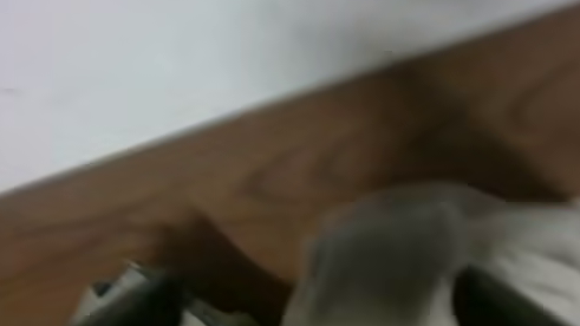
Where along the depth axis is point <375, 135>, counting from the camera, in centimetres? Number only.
41.5

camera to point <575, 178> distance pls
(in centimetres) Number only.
32.3

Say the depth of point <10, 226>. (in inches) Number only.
24.2

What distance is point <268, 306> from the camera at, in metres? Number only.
0.408

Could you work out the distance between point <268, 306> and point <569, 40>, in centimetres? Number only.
41.0

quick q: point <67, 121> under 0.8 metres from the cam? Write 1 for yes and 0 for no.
1

